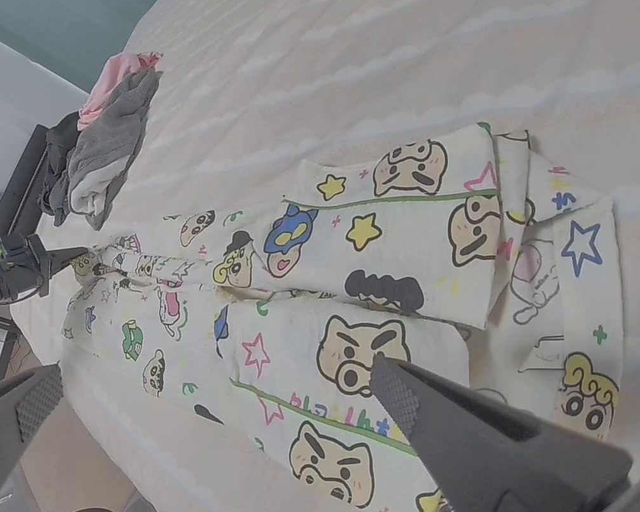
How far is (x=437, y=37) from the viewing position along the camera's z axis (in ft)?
0.800

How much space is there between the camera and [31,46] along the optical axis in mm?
1440

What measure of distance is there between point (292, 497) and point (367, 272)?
152mm

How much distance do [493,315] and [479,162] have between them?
7.9cm

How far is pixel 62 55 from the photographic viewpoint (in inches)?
62.57

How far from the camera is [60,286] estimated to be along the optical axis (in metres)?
0.531

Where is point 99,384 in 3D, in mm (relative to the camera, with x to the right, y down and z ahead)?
(-265, 176, 347)

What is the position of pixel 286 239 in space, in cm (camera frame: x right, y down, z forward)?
(-2.4, -1.1, 23.7)

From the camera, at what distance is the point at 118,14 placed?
134.0cm

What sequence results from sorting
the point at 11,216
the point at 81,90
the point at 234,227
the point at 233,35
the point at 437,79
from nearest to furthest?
the point at 437,79
the point at 234,227
the point at 233,35
the point at 11,216
the point at 81,90

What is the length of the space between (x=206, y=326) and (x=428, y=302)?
171 mm

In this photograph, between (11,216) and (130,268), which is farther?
(11,216)

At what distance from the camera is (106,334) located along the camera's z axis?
0.335m

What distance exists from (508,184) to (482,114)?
69mm

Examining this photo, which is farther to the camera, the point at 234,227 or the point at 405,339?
the point at 234,227

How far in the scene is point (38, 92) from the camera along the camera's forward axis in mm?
1690

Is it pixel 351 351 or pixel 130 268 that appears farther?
pixel 130 268

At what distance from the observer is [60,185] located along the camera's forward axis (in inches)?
25.59

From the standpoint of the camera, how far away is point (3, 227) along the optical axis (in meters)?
1.569

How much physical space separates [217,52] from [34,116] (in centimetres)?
241.0

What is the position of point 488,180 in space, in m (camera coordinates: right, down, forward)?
(0.089, -0.036, 0.169)

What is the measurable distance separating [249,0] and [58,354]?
731 mm

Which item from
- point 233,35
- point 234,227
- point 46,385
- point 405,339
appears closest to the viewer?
point 46,385
